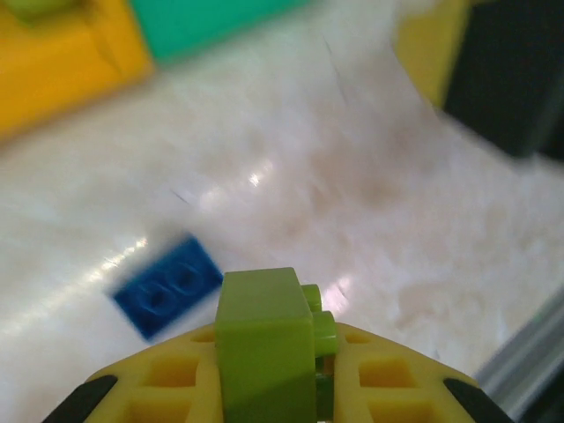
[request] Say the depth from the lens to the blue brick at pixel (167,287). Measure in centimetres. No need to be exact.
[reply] The camera sees the blue brick at pixel (167,287) at a depth of 17 centimeters.
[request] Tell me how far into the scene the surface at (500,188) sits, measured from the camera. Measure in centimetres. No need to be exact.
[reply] From where the picture was taken, the surface at (500,188) is about 25 centimeters away.
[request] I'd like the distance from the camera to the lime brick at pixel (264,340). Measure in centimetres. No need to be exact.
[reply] The photo places the lime brick at pixel (264,340) at a depth of 6 centimeters.
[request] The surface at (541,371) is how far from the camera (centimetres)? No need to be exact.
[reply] The range from the camera to the surface at (541,371) is 26 centimeters.
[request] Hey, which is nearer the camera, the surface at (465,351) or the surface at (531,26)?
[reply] The surface at (465,351) and the surface at (531,26) differ in depth, and the closer of them is the surface at (531,26).
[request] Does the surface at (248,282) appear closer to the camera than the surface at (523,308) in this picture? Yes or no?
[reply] yes
